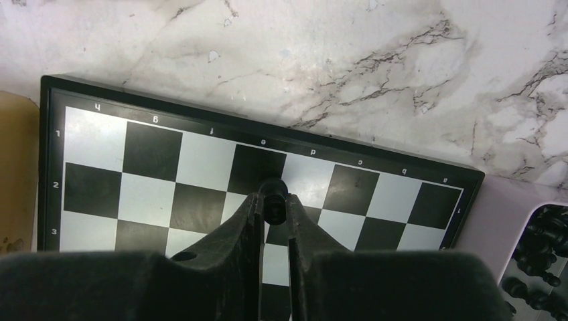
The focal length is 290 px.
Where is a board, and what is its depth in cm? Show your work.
Pixel: (153, 170)
Edge pixels: (40, 163), (478, 185)
Size in the image = sqrt((478 - 40)**2 + (185 - 163)**2) = 439 px
Real size ~ 28.0 cm
Distance from the camera = focal length * real size / size in the image = 290 * 28.0 / 439 = 18.5 cm
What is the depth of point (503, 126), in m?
0.210
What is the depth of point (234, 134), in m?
0.174
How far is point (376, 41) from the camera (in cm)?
18.4
